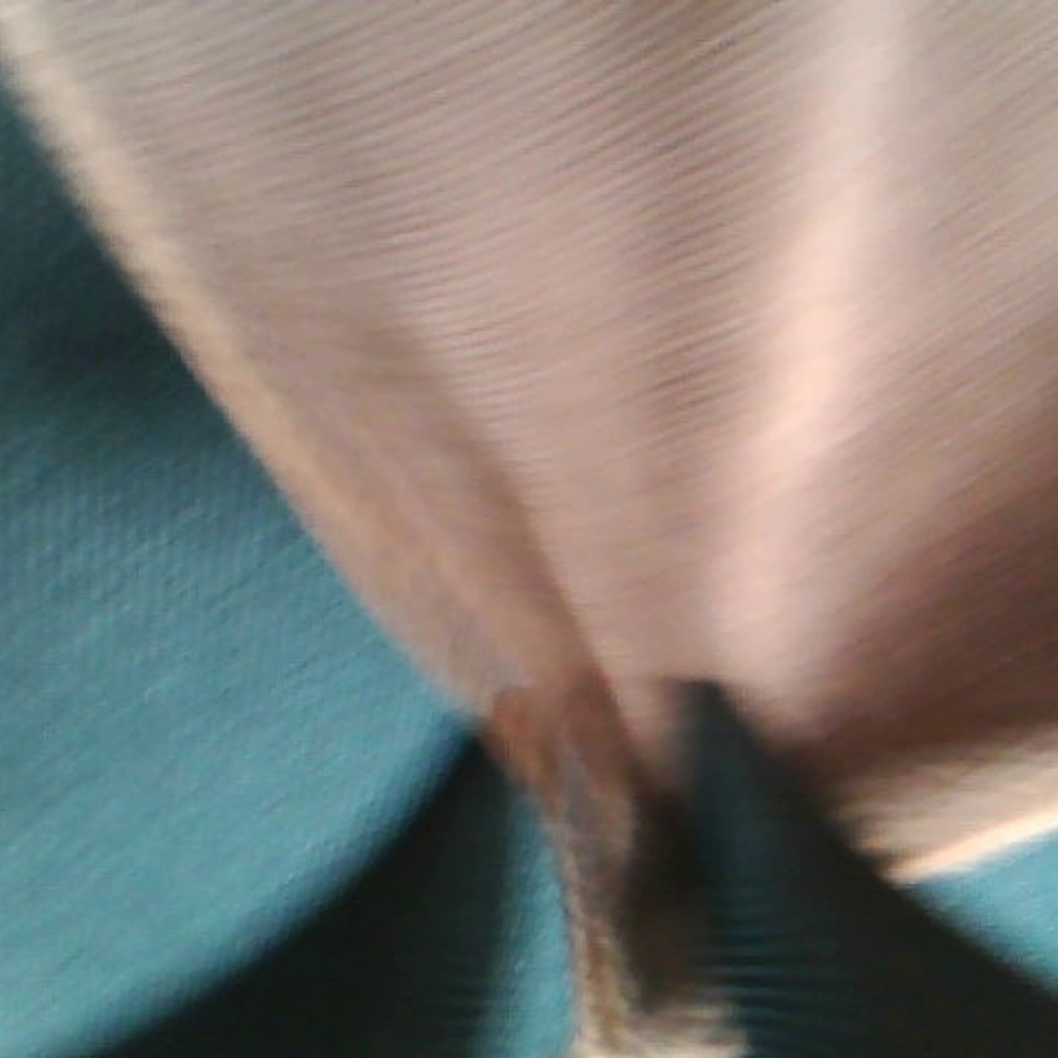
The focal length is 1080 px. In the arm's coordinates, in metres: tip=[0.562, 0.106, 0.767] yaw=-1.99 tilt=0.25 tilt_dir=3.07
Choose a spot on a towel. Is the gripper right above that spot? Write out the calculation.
Towel: at (629, 375)
Going straight down, the gripper lands at: (589, 669)
Gap right in the image ≈ 0.005 m
Gap up in the image ≈ 0.038 m
Image right, in the arm's axes = (cos(yaw), sin(yaw)) = (cos(-1.99), sin(-1.99)) = (-0.407, -0.913)
Image up, in the arm's axes = (-sin(yaw), cos(yaw)) = (0.913, -0.407)
Move = gap right × image right + gap up × image up = 0.005 × (-0.407, -0.913) + 0.038 × (0.913, -0.407) = (0.033, -0.020) m
New position = tip + move = (0.562, 0.106) + (0.033, -0.020) = (0.595, 0.086) m
Distance to move = √(0.033² + (-0.020)²) = 0.039 m
Lined up (within 0.02 m)? 0.039 ≥ 0.02, so no
